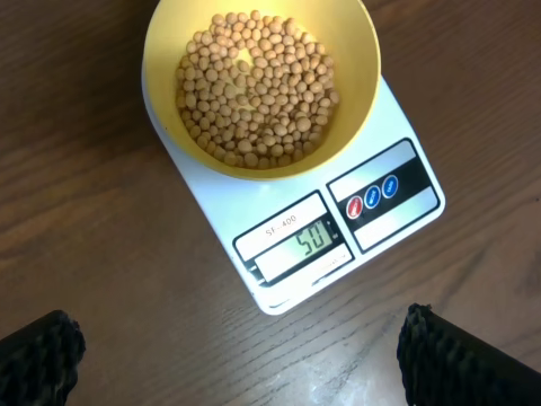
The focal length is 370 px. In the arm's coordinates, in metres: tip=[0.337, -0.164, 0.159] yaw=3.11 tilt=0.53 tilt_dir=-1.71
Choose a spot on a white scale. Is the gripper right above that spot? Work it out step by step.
White scale: at (303, 226)
Where the gripper would land: (225, 268)
Gap right in the image ≈ 0.050 m
Gap up in the image ≈ 0.031 m
Image right, in the arm's axes = (cos(yaw), sin(yaw)) = (cos(3.11), sin(3.11)) = (-1.000, 0.032)
Image up, in the arm's axes = (-sin(yaw), cos(yaw)) = (-0.032, -1.000)
Move = gap right * image right + gap up * image up = 0.050 * (-1.000, 0.032) + 0.031 * (-0.032, -1.000) = (-0.051, -0.029) m
New position = tip + move = (0.337, -0.164) + (-0.051, -0.029) = (0.286, -0.193) m
Distance to move = sqrt((-0.051)^2 + (-0.029)^2) = 0.059 m
Lined up (within 0.02 m)? 0.059 >= 0.02, so no
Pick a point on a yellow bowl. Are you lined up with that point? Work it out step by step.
Yellow bowl: at (334, 18)
Where the gripper would land: (225, 268)
Gap right in the image ≈ 0.059 m
Gap up in the image ≈ 0.152 m
Image right, in the arm's axes = (cos(yaw), sin(yaw)) = (cos(3.11), sin(3.11)) = (-1.000, 0.032)
Image up, in the arm's axes = (-sin(yaw), cos(yaw)) = (-0.032, -1.000)
Move = gap right * image right + gap up * image up = 0.059 * (-1.000, 0.032) + 0.152 * (-0.032, -1.000) = (-0.064, -0.150) m
New position = tip + move = (0.337, -0.164) + (-0.064, -0.150) = (0.273, -0.314) m
Distance to move = sqrt((-0.064)^2 + (-0.150)^2) = 0.163 m
Lined up (within 0.02 m)? 0.163 >= 0.02, so no
